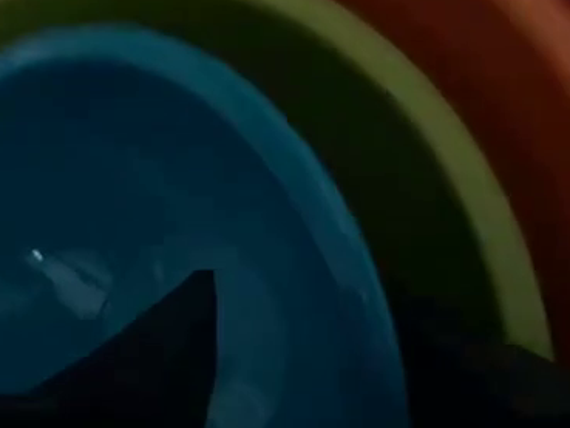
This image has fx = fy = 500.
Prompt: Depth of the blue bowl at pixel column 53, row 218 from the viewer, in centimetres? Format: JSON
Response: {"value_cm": 13.5}

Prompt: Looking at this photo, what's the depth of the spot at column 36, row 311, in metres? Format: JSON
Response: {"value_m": 0.136}

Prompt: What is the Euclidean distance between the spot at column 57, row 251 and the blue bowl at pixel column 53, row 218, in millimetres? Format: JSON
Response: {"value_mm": 10}

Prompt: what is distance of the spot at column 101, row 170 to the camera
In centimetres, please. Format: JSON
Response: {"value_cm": 13.0}

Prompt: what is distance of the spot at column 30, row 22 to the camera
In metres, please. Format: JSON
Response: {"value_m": 0.119}

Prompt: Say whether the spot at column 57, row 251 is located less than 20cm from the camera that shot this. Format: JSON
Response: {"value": true}

